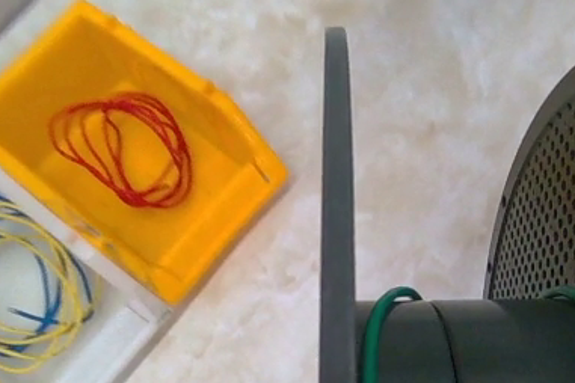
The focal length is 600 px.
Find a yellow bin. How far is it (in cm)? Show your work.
Position in the image: (89, 59)
Edges: (24, 53), (234, 237)
Size in pixels = sqrt((234 - 24)^2 + (237 - 53)^2) = 279 px
True size: about 18.4 cm
Distance from the camera = focal length * true size / size in pixels = 600 * 18.4 / 279 = 39.6 cm
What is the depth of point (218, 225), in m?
0.390
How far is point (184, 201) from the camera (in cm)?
43.3
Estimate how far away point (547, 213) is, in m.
0.166
